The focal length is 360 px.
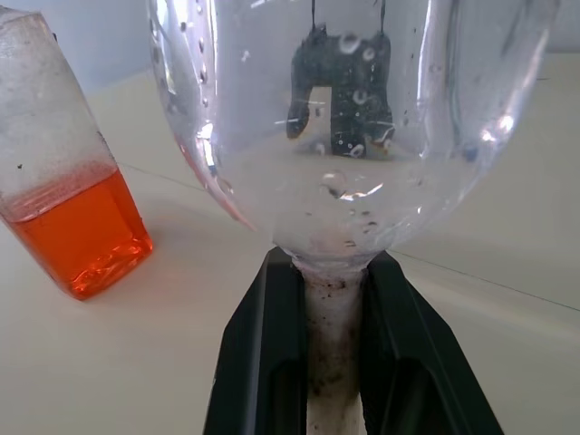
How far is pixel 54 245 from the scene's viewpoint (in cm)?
18.5

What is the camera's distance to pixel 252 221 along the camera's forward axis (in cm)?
6.9

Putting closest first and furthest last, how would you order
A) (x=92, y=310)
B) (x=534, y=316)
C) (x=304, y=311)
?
1. (x=304, y=311)
2. (x=534, y=316)
3. (x=92, y=310)

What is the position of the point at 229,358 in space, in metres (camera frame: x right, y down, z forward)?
(-0.009, 0.024, 0.060)

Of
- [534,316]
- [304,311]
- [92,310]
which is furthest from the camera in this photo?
[92,310]

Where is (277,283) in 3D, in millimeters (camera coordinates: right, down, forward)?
(-1, 13, 69)

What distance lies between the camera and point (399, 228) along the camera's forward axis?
0.221ft

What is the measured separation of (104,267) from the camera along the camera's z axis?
20.6cm

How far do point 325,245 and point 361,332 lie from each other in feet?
0.068

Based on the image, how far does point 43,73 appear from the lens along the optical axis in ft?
0.536

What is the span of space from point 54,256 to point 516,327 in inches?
8.84

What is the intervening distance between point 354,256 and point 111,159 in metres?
0.176

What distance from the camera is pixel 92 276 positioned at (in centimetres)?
20.2

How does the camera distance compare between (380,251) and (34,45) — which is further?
(34,45)

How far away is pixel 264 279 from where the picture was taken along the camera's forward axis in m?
0.070

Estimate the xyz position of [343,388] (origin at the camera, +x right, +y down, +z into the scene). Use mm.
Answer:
(12, 35, 72)

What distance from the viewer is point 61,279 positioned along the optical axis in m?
0.193

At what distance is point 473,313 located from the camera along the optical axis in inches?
6.32

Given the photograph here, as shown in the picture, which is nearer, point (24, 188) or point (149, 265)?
point (24, 188)

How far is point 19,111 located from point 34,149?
0.059ft

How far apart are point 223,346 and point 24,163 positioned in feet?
0.541

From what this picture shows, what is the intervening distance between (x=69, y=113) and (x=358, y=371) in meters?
0.179
